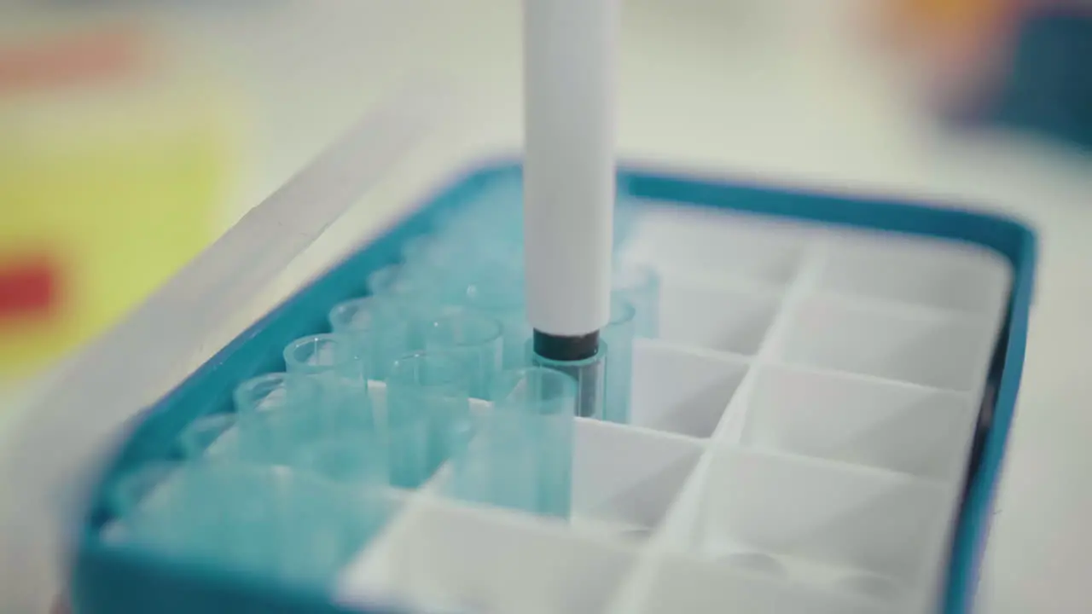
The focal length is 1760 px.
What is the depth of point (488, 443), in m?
0.148
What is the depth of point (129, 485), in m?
0.139
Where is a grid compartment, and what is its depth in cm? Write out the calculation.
Location: (818, 515)
Edge pixels: (698, 501), (943, 528)
Size in the image = sqrt((943 - 698)^2 + (528 - 501)^2) = 246 px
True size ≈ 2.1 cm
Distance = focal length * true size / size in the image = 1760 * 2.1 / 246 = 15.0 cm
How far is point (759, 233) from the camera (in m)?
0.198
